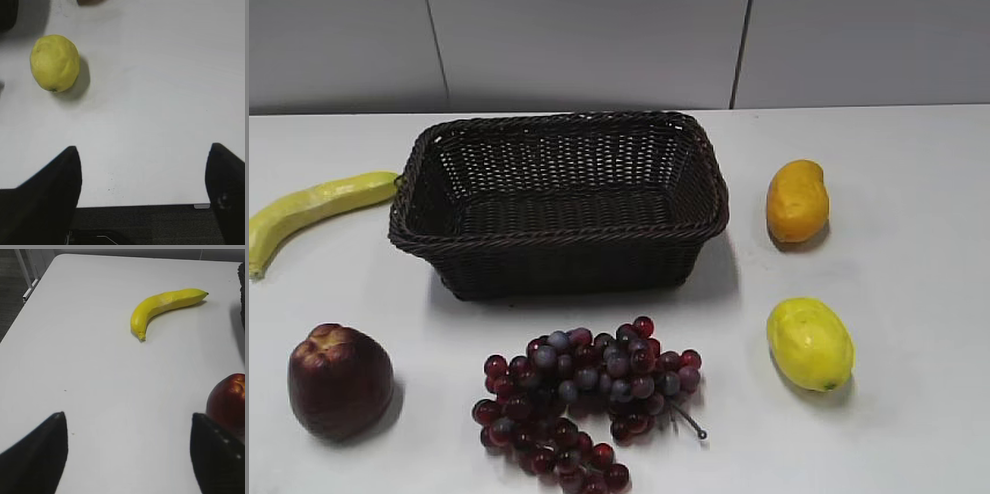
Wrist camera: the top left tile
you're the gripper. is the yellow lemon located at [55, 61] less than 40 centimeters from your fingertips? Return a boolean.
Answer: true
